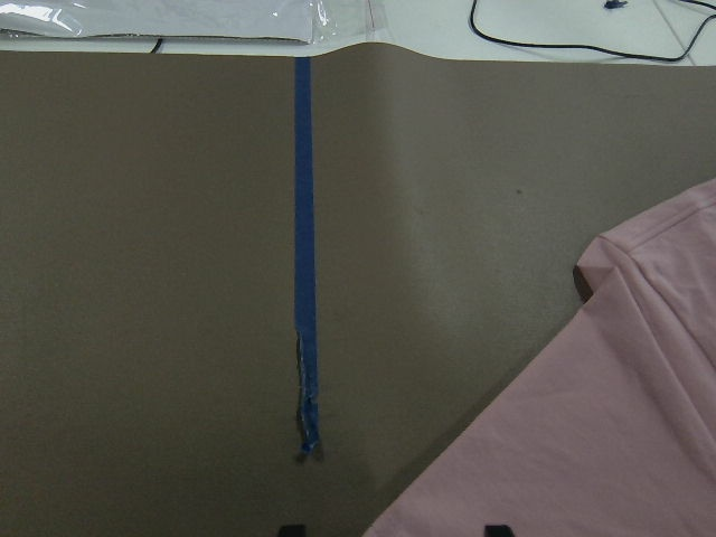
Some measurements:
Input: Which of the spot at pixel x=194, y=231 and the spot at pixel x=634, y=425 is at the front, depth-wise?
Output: the spot at pixel x=634, y=425
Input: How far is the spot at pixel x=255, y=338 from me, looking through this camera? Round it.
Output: 24 centimeters
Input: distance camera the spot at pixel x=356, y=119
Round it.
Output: 32 centimeters
